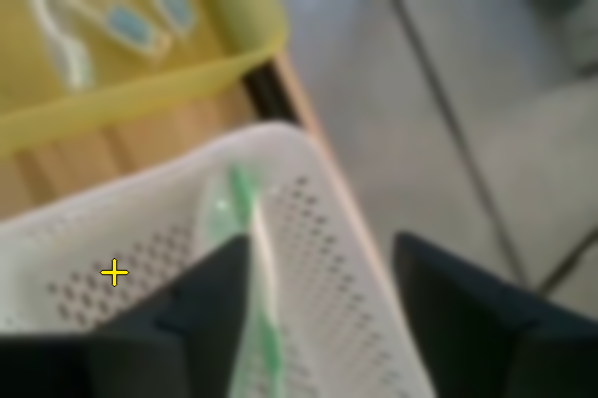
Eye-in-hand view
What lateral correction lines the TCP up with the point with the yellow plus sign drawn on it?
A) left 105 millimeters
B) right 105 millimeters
A
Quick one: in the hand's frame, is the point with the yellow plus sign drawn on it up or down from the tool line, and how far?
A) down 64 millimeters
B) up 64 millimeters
A
